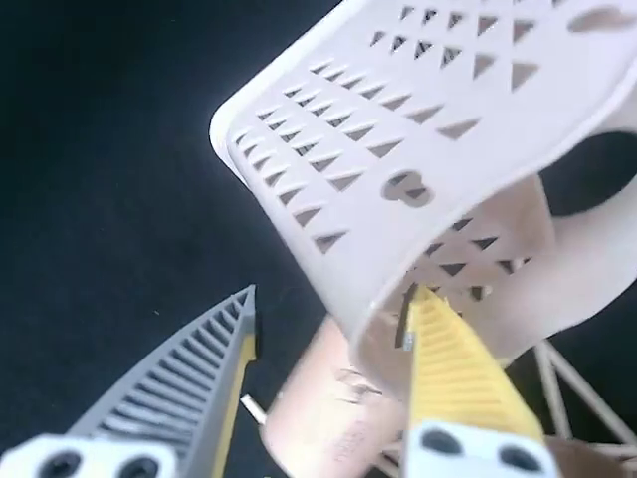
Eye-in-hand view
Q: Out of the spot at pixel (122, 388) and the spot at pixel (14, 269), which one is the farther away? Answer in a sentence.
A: It would be the spot at pixel (14, 269).
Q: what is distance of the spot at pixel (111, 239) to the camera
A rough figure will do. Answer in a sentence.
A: I'd say 0.28 metres.
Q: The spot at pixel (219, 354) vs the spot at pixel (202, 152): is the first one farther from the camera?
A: no
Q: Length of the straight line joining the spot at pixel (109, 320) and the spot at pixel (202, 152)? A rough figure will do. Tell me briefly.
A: About 0.12 metres apart.
